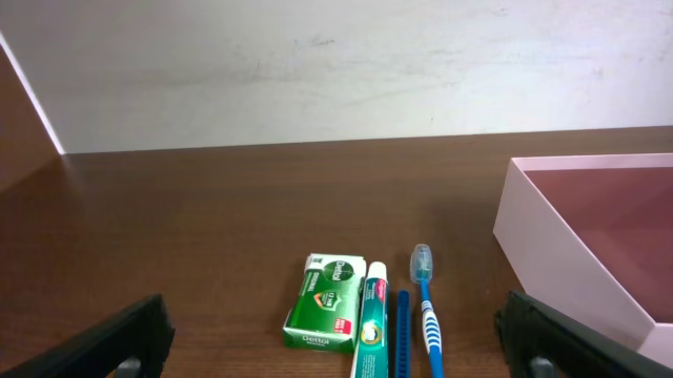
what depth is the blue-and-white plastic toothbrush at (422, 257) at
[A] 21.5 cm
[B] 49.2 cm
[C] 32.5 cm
C
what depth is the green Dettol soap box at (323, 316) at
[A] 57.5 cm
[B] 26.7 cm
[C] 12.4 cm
B
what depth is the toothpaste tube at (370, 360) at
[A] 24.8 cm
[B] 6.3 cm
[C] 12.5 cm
A
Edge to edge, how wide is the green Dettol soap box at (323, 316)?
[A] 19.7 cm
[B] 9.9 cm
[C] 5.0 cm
C
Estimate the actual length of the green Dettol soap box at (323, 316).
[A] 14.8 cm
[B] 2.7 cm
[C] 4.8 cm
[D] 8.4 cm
D
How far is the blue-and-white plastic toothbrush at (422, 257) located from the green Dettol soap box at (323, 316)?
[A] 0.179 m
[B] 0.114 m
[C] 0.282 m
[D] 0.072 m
B
